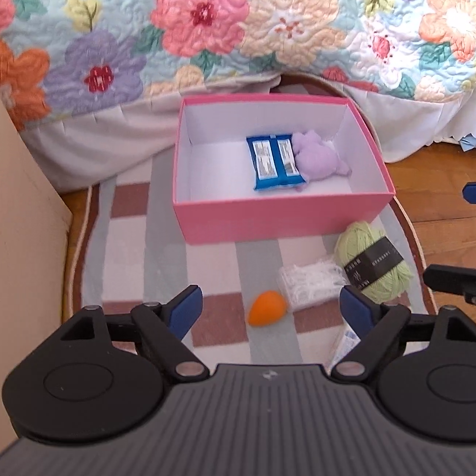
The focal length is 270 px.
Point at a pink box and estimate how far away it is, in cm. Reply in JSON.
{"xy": [284, 220], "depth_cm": 34.6}
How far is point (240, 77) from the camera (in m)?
0.416
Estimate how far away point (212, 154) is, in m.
0.457
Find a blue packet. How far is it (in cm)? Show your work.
Location: (274, 162)
Endpoints: (253, 165), (294, 157)
Apparent span = sqrt((294 - 253)**2 + (165 - 157)**2) = 42 px
True span ~ 6.8 cm
Depth = focal length * true span / apparent span = 270 * 6.8 / 42 = 43.7 cm
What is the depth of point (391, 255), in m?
0.324
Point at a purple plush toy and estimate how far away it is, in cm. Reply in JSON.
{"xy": [319, 159], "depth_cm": 43.3}
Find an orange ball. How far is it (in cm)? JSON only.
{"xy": [266, 313], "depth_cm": 31.4}
